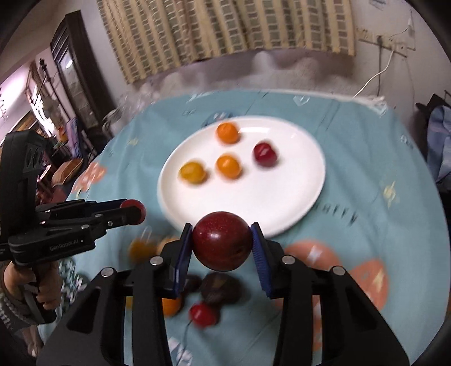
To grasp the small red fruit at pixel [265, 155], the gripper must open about 3.1 centimetres.
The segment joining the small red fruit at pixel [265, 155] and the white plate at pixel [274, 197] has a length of 6.3 centimetres.
